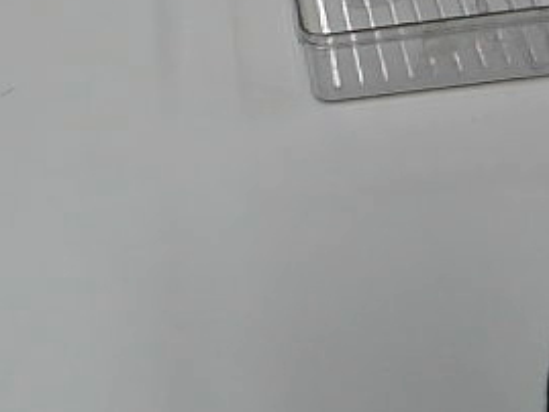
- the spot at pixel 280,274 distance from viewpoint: 40.5 cm.
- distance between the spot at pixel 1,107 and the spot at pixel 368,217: 17.6 cm.
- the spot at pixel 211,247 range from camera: 41.2 cm.
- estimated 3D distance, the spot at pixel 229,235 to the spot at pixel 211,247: 0.9 cm.
